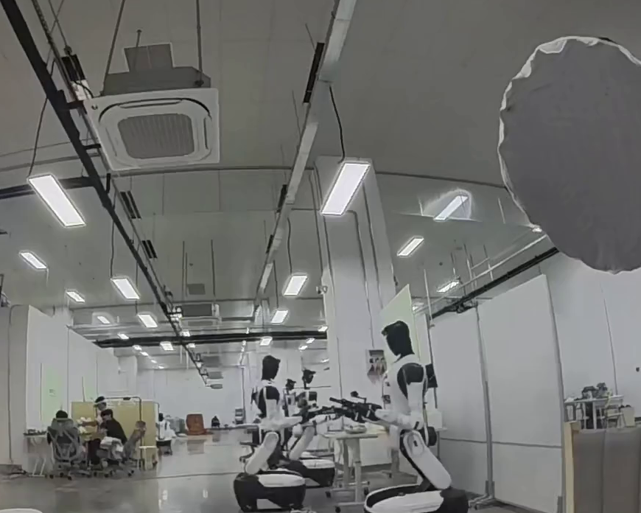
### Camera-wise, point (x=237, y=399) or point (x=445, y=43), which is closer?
point (x=445, y=43)

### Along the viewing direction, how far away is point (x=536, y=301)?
about 10 feet

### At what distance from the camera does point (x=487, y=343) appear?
about 12 feet

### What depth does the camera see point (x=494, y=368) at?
about 11 feet

